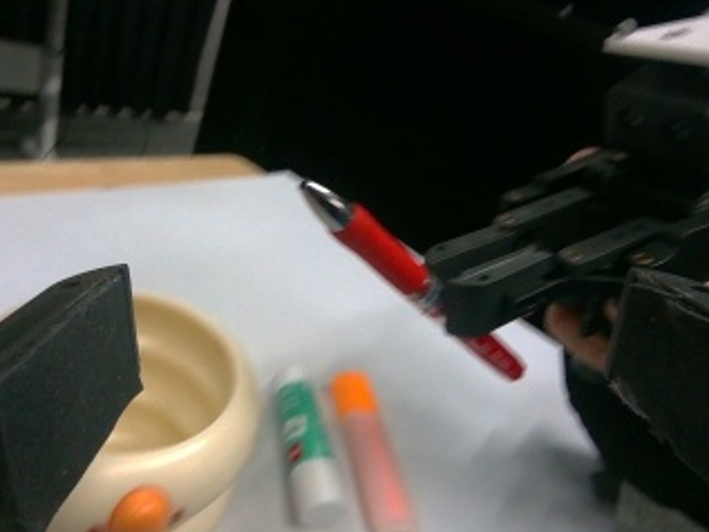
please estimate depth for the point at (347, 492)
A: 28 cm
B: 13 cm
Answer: A
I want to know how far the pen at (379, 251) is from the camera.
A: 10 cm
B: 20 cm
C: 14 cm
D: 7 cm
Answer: C
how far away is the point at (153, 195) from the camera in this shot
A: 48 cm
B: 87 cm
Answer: A
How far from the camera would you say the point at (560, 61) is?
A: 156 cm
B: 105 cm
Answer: B
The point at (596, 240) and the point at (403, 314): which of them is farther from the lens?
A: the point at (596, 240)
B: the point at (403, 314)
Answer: B
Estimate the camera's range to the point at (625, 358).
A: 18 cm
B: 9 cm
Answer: B
